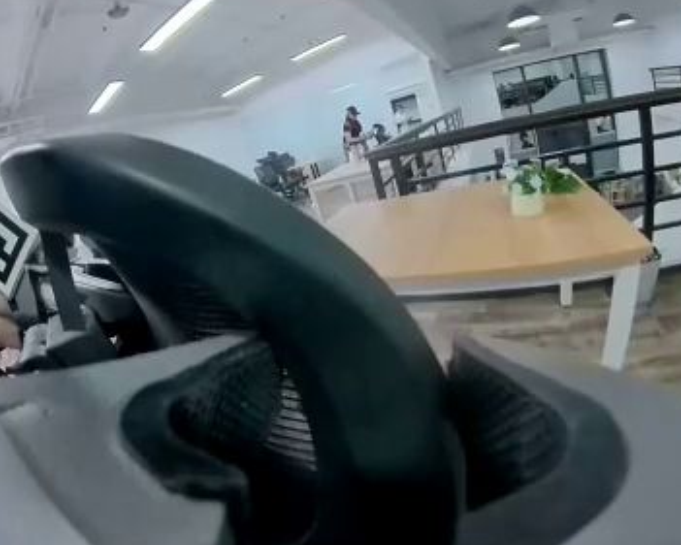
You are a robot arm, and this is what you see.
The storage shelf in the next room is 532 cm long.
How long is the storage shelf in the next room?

532 cm.

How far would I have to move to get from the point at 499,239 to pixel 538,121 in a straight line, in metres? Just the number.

1.03

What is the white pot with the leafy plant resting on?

The wooden-topped table.

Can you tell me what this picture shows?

It shows a bright, tilted view of an open office, with a large dark curved object up close, a wooden-topped table by a black railing, and a person standing in the background.

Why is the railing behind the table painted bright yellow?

It isn't yellow; the railing is black.

